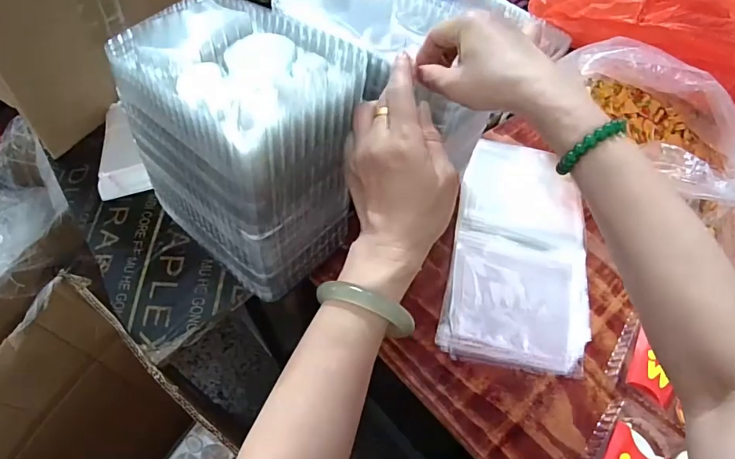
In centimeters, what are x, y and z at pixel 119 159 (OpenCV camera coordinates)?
(-32.3, -10.5, 56.7)

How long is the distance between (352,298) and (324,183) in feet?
0.39

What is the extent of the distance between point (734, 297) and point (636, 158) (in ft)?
0.32

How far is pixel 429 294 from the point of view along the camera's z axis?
1.647 ft

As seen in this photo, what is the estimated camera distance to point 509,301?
0.50 metres

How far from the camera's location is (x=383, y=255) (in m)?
0.32

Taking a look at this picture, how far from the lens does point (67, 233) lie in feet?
2.68

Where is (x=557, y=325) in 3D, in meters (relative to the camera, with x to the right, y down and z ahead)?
(0.206, 0.099, 0.483)

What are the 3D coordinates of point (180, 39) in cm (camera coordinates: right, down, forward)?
(-15.7, -16.7, 36.3)

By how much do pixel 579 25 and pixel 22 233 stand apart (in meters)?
1.23

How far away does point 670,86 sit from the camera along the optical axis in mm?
475

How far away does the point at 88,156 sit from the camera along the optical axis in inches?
24.03

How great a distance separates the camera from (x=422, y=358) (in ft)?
1.54

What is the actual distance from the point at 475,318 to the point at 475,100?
262mm

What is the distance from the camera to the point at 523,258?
0.53 m

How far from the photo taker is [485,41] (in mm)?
298
